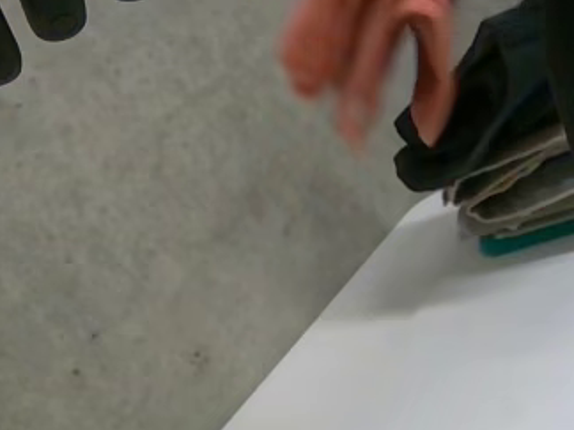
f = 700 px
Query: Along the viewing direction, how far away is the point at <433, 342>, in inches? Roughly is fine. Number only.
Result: 25
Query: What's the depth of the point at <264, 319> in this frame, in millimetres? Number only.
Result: 803
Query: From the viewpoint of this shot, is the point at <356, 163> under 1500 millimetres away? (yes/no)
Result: Yes.
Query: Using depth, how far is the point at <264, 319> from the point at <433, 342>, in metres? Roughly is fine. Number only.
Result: 0.24
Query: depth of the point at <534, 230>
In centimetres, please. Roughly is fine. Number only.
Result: 66
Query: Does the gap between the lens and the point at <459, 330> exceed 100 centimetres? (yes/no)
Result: No.
